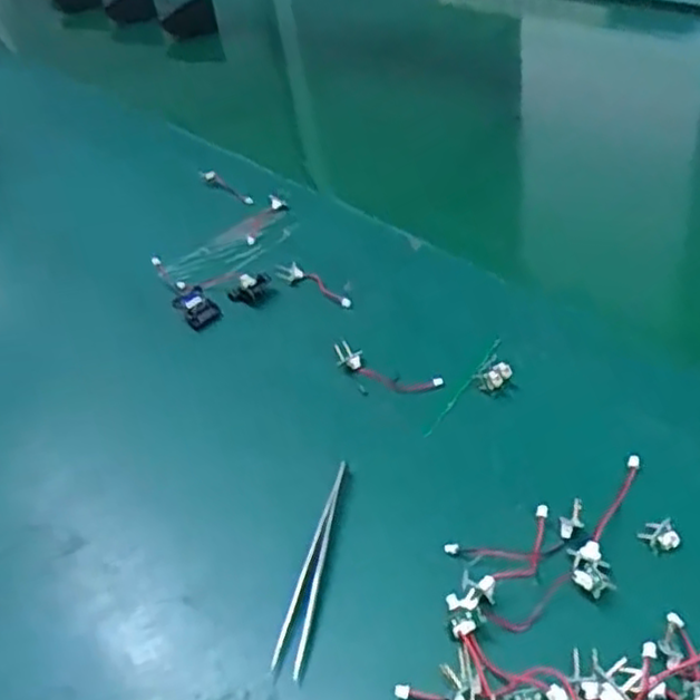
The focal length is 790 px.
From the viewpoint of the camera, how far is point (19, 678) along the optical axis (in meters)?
0.316

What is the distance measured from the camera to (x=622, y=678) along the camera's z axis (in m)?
0.267

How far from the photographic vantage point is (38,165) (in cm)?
89.4

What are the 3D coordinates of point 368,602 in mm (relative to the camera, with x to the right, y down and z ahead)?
(8, 101, 313)

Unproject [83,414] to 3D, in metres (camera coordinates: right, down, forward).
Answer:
(-0.163, 0.039, 0.489)

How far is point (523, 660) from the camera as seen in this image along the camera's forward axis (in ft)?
0.919

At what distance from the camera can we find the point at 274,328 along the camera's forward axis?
18.91 inches

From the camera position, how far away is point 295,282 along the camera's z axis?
0.512 metres

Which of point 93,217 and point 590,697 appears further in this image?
point 93,217

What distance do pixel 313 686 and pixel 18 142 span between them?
0.795 m

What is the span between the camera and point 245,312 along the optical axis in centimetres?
49.8

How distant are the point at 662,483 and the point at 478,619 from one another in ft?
0.350

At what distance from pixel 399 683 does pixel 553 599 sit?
0.067m

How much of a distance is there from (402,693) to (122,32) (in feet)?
3.985

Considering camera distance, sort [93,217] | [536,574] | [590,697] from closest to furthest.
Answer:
1. [590,697]
2. [536,574]
3. [93,217]

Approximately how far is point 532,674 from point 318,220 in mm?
378

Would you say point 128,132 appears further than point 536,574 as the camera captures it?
Yes

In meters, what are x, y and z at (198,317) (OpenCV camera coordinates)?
(-0.091, -0.020, 0.485)

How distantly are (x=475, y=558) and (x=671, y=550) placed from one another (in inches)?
3.07

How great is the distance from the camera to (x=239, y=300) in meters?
0.506

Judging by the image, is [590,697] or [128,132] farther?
[128,132]

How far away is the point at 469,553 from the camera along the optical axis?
0.322 metres

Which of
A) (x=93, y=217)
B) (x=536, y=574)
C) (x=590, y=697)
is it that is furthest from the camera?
(x=93, y=217)
